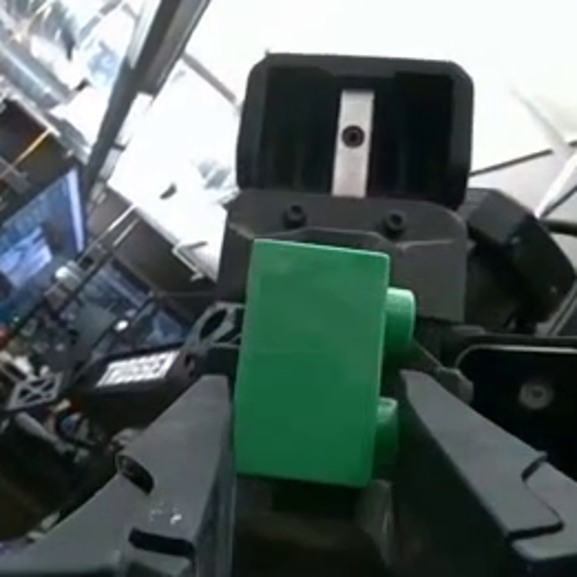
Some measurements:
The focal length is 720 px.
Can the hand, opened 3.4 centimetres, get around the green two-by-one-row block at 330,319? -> Yes.
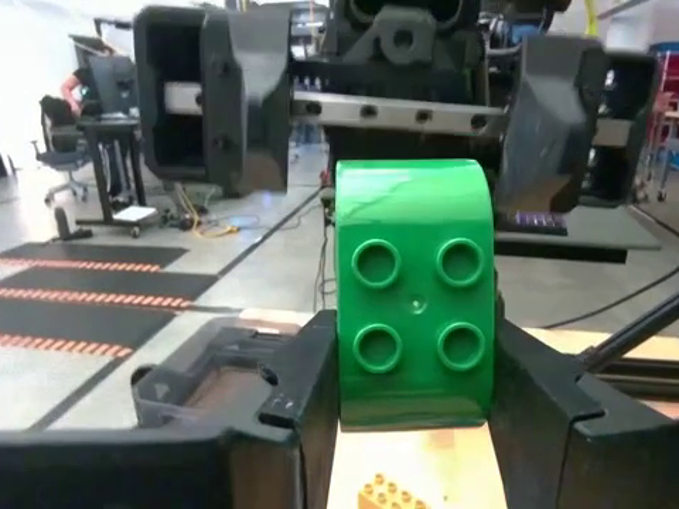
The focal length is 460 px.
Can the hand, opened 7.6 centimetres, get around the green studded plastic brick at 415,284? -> Yes.
